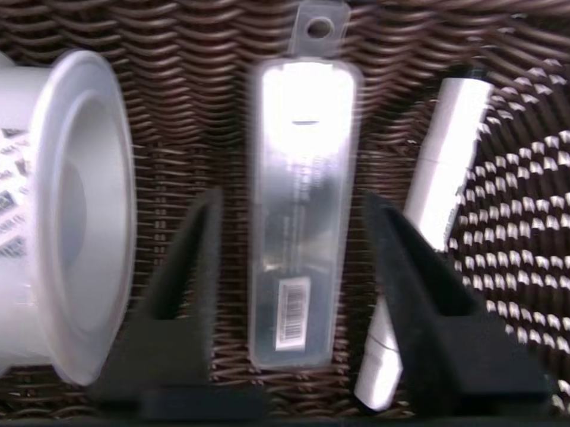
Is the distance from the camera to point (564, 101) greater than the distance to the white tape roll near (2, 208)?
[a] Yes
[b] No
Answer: [a]
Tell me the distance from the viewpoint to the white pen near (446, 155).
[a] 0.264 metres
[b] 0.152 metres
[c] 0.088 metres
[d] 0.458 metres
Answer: [b]
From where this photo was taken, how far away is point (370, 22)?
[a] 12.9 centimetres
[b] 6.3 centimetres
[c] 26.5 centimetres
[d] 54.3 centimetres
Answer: [a]
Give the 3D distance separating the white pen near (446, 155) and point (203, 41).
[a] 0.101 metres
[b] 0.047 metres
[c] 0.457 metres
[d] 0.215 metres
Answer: [a]
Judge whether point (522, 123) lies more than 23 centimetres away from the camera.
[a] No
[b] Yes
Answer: [a]
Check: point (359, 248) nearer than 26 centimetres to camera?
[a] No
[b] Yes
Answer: [b]
